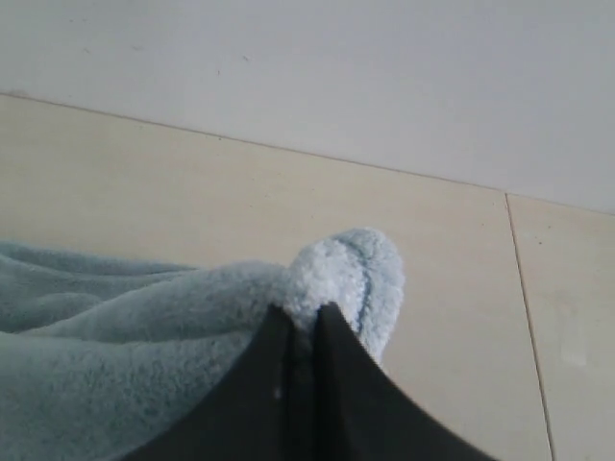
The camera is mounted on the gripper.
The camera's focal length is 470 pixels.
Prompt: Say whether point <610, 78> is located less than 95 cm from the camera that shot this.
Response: yep

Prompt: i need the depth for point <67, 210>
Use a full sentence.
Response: From the viewpoint of this photo, point <67, 210> is 47.3 cm away.

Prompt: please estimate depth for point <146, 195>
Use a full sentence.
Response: Seen from the camera, point <146, 195> lies at a depth of 50.1 cm.

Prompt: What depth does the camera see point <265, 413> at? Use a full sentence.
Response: In this image, the depth of point <265, 413> is roughly 7.0 cm.

